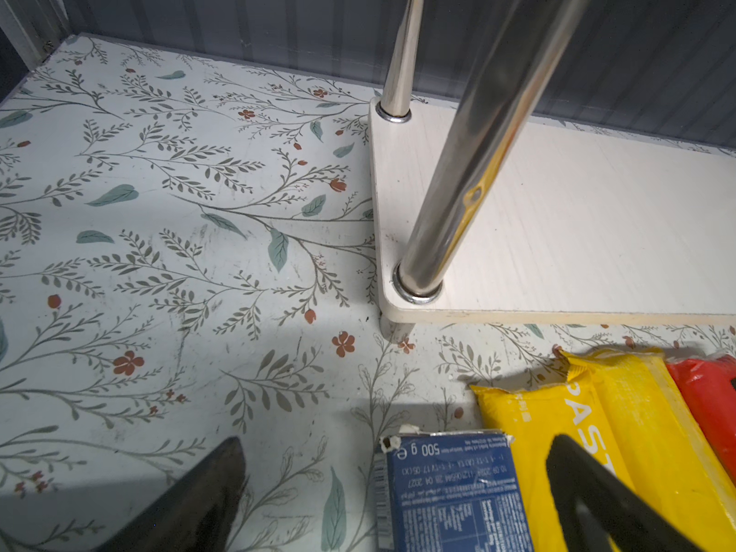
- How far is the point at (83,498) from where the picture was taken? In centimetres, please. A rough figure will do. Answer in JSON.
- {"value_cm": 17}
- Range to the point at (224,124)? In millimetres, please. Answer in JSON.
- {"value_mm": 320}
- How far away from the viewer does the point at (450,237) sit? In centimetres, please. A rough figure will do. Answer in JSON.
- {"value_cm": 13}
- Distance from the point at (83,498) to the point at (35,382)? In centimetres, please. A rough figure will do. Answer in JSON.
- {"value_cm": 7}
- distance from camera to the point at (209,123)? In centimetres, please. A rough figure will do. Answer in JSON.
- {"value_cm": 32}
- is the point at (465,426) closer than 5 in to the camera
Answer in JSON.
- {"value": false}
